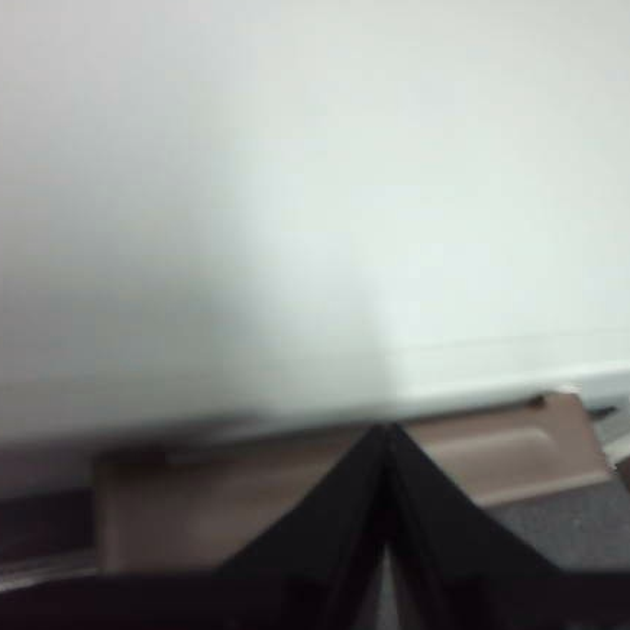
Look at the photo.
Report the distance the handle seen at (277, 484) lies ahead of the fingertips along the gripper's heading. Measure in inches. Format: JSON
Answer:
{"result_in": 0.7}
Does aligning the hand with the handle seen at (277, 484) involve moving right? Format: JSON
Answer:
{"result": false}
